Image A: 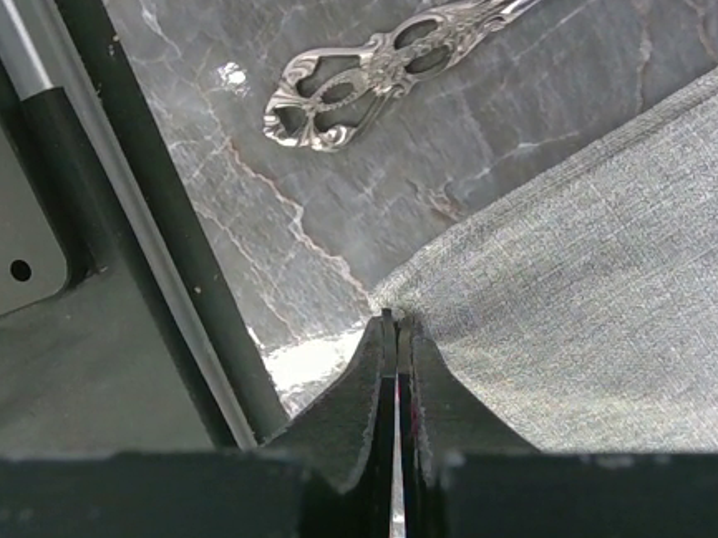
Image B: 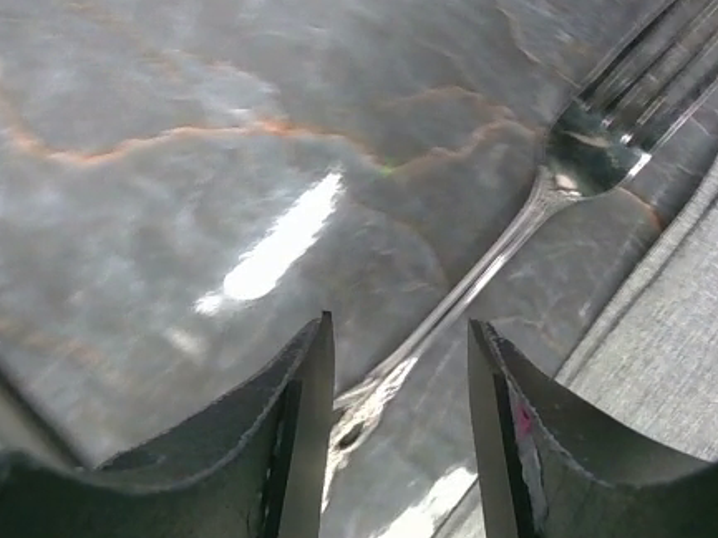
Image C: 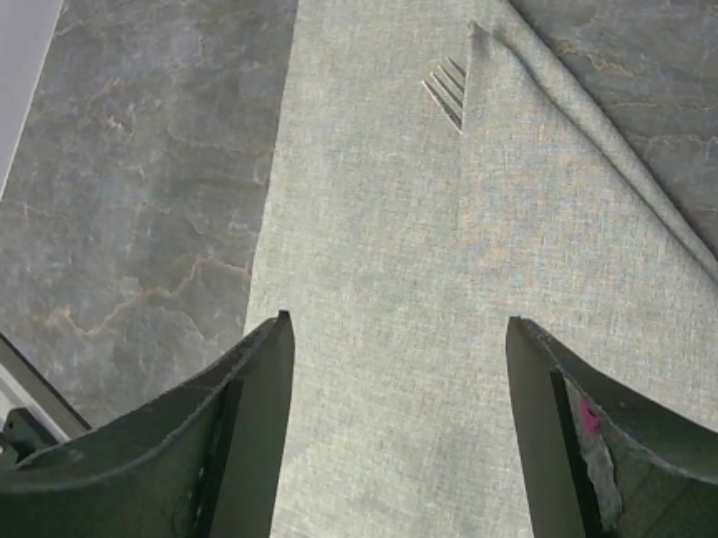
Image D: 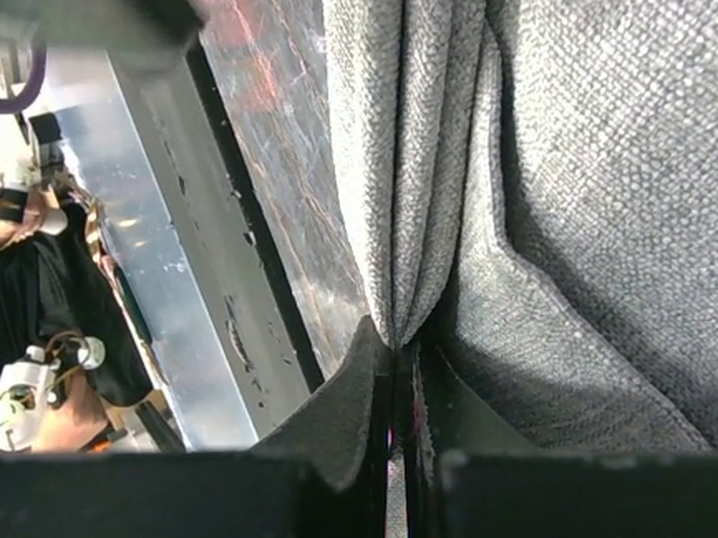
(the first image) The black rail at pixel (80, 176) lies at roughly 17.8 centimetres from the camera.
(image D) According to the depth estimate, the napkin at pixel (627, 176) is 8.4 centimetres from the camera.
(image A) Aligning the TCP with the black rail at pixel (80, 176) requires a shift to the left.
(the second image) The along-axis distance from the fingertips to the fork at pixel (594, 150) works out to 5.6 centimetres.
